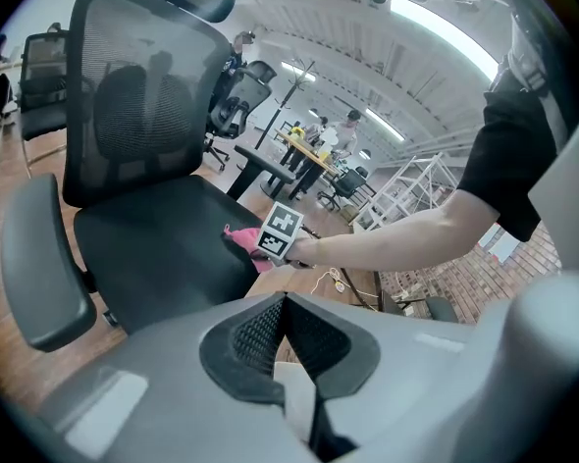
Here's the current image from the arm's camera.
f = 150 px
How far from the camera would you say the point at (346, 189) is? About 2860 mm.
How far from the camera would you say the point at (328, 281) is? About 1303 mm.
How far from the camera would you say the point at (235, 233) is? About 404 mm.
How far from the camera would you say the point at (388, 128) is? About 2682 mm.
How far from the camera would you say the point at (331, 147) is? About 1481 mm.
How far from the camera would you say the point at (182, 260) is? About 287 mm.
